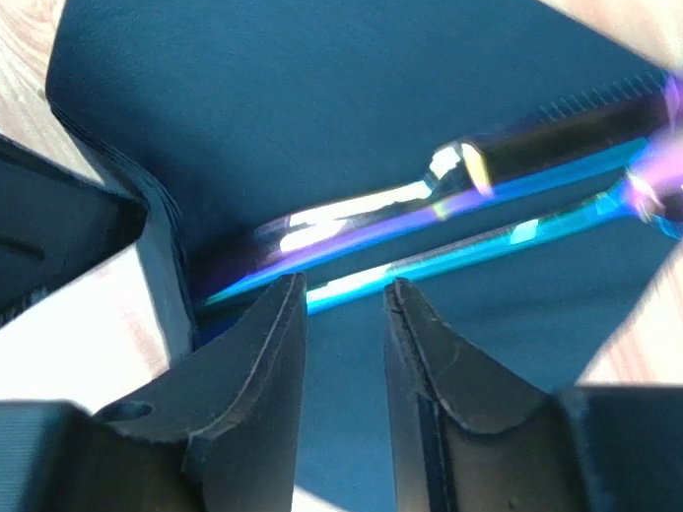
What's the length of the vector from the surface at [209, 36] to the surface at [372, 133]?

57 mm

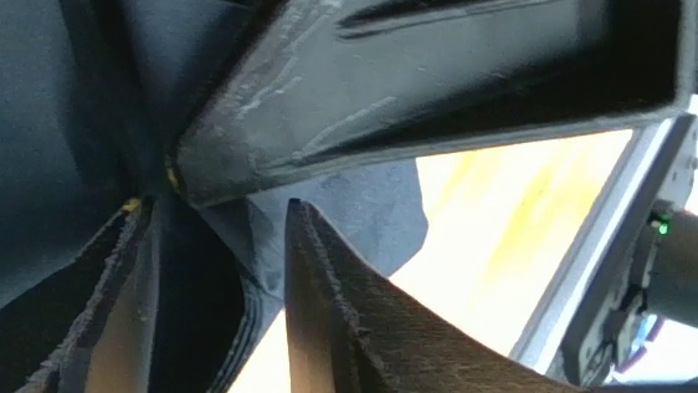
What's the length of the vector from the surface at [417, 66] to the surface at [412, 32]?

6 mm

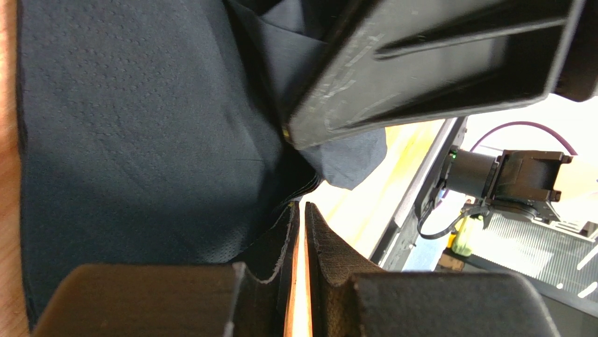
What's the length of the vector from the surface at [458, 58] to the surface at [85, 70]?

102 mm

